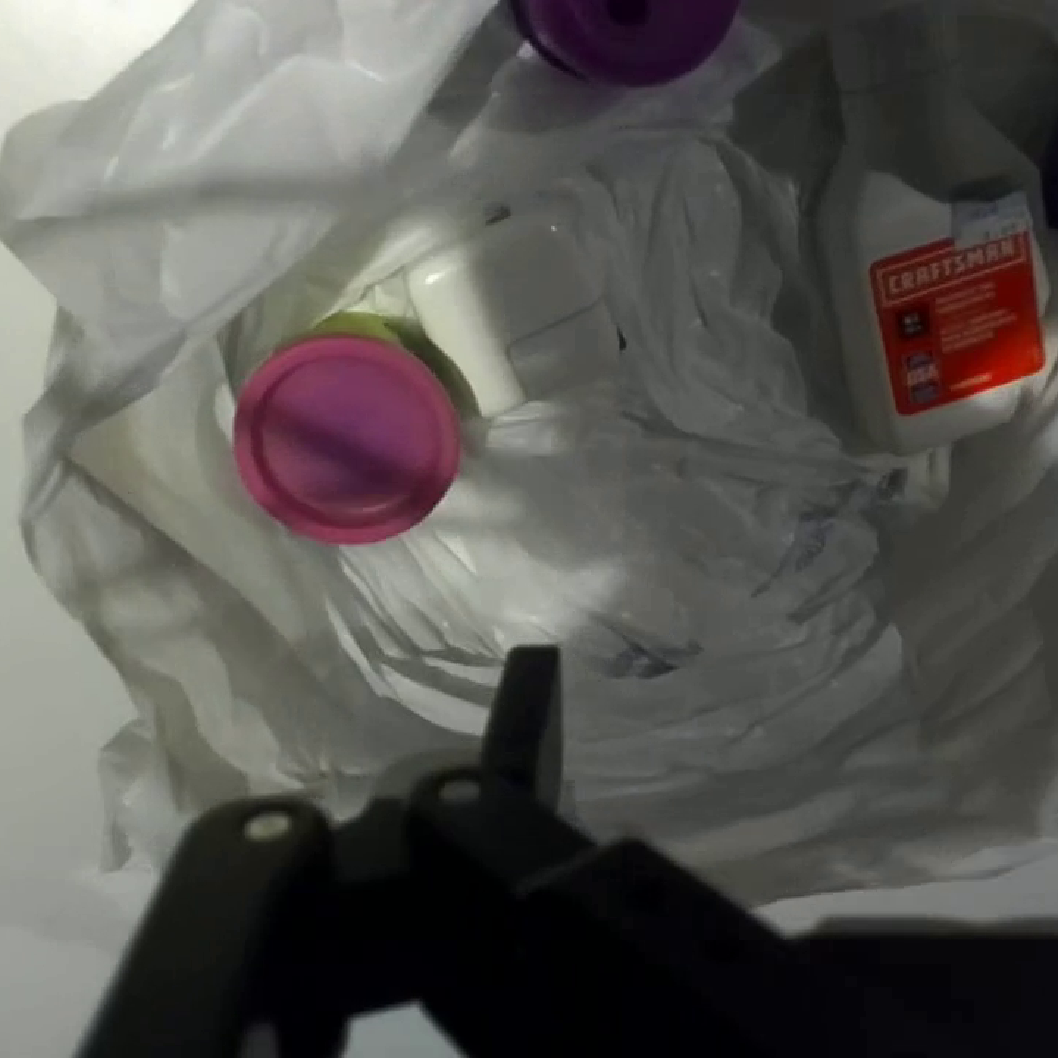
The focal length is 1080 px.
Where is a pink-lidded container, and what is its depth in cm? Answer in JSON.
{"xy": [347, 437], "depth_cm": 25.0}
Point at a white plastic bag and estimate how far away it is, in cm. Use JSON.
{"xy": [177, 193], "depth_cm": 21.3}
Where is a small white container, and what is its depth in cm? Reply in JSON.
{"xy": [522, 309], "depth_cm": 27.1}
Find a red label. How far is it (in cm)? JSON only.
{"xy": [954, 325], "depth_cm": 29.0}
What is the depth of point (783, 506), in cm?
32.9
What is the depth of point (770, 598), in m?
0.339
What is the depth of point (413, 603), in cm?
31.2
